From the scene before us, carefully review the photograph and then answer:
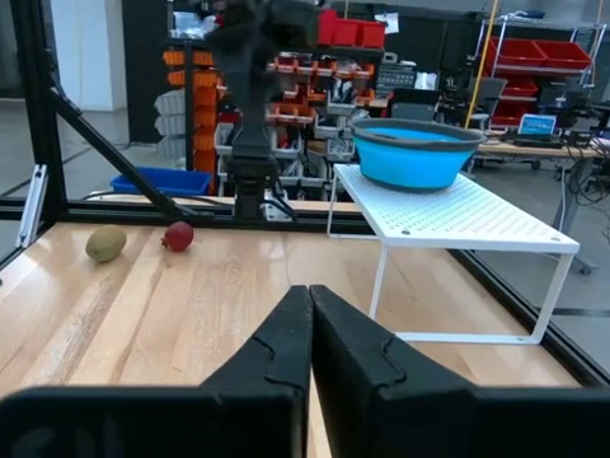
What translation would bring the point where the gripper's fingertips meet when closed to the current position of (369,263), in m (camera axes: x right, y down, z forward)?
(0.104, 0.039, 0.583)

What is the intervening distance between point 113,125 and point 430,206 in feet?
15.080

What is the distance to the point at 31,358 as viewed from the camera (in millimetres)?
401

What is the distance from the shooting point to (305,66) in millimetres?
2286

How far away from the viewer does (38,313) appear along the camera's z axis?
470 mm

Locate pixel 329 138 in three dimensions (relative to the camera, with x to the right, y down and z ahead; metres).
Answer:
(0.133, -0.509, 2.328)

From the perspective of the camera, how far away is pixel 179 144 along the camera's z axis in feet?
9.098

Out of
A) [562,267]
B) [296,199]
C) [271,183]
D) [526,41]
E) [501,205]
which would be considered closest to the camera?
[562,267]

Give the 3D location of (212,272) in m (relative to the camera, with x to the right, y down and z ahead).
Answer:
(-0.140, 0.066, 0.611)

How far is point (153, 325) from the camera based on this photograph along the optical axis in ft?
1.571

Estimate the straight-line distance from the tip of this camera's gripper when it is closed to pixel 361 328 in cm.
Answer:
3.3

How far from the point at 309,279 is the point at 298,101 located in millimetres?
1959

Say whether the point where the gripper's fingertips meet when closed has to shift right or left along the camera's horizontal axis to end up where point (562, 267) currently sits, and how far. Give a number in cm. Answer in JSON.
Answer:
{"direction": "right", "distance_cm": 29.2}

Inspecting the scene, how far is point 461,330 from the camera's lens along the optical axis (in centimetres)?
54.1

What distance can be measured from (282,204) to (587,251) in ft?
10.392

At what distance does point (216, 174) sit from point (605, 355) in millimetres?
2301

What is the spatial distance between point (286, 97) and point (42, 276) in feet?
6.657

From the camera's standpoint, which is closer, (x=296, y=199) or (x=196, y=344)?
(x=196, y=344)

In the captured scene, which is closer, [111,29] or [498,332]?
[498,332]

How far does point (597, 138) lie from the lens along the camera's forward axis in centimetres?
297.0

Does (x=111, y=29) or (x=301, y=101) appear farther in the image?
(x=111, y=29)

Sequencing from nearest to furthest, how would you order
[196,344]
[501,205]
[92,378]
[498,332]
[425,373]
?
1. [425,373]
2. [92,378]
3. [196,344]
4. [498,332]
5. [501,205]

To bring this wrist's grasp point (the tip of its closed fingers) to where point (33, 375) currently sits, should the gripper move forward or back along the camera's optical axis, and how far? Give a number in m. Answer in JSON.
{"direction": "forward", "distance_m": 0.271}

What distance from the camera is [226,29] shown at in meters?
0.440

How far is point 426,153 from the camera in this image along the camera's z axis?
55.3 centimetres

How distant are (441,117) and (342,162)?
107.4cm

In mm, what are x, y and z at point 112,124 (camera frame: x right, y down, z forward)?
(-2171, -1182, 4430)
